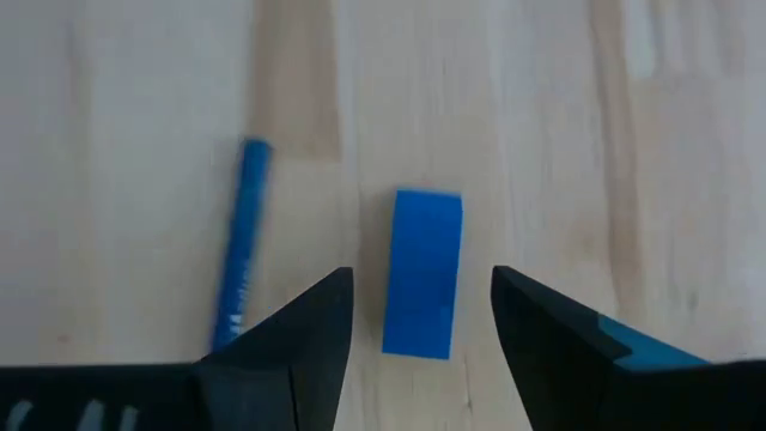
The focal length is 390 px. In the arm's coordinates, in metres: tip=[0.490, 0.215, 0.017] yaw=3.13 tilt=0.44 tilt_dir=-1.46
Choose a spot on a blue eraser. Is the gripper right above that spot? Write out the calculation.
Blue eraser: pixel (421, 274)
Spot straight below the gripper: (426, 279)
Gap right in the image: about -0.001 m
Gap up in the image: about 0.001 m
Image right, in the arm's axes = (cos(yaw), sin(yaw)) = (cos(3.13), sin(3.13)) = (-1.000, 0.012)
Image up, in the arm's axes = (-sin(yaw), cos(yaw)) = (-0.012, -1.000)
Move = gap right * image right + gap up * image up = -0.001 * (-1.000, 0.012) + 0.001 * (-0.012, -1.000) = (0.001, -0.001) m
Target = tip + move = (0.490, 0.215) + (0.001, -0.001) = (0.491, 0.214) m
Length of the move = sqrt(0.001^2 + (-0.001)^2) = 0.001 m
Lined up (within 0.02 m)? 0.001 < 0.02, so yes
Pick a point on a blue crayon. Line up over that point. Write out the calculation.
Blue crayon: pixel (241, 244)
Spot straight below the gripper: (426, 279)
Gap right in the image: about -0.058 m
Gap up in the image: about 0.009 m
Image right, in the arm's axes = (cos(yaw), sin(yaw)) = (cos(3.13), sin(3.13)) = (-1.000, 0.012)
Image up, in the arm's axes = (-sin(yaw), cos(yaw)) = (-0.012, -1.000)
Move = gap right * image right + gap up * image up = -0.058 * (-1.000, 0.012) + 0.009 * (-0.012, -1.000) = (0.058, -0.010) m
Target = tip + move = (0.490, 0.215) + (0.058, -0.010) = (0.548, 0.205) m
Length of the move = sqrt(0.058^2 + (-0.010)^2) = 0.059 m
Lined up already (within 0.02 m)? 0.059 >= 0.02, so no
